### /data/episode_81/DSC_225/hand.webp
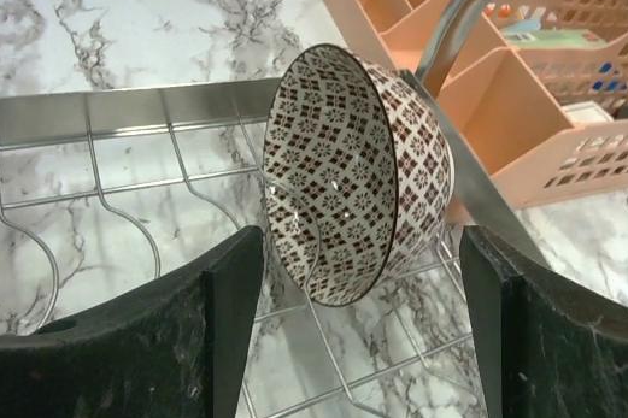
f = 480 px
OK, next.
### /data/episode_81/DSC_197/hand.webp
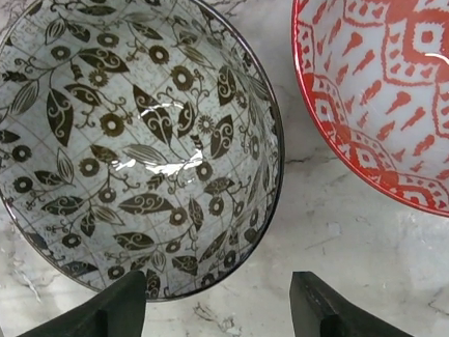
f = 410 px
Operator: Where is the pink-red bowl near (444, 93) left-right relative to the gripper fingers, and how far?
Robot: right: 8.8 centimetres
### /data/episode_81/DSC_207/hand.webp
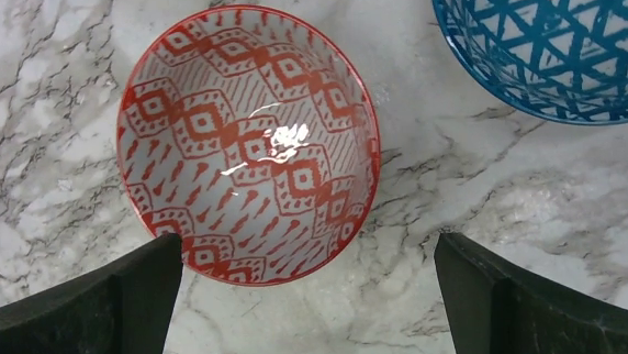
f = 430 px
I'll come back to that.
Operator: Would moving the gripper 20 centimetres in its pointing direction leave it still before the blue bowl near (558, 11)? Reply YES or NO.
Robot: NO
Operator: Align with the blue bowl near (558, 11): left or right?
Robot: right
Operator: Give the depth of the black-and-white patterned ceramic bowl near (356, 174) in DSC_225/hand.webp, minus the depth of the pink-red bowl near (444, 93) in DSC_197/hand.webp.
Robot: 10.6 centimetres
